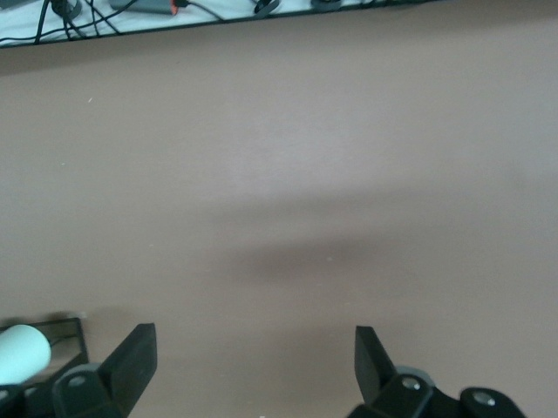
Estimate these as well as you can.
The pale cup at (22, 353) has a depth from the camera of 17.6 in.
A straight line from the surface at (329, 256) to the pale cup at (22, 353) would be 17.6 in long.
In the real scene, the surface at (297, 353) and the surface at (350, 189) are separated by 11.2 in, point to point.
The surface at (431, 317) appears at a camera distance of 21.4 in.
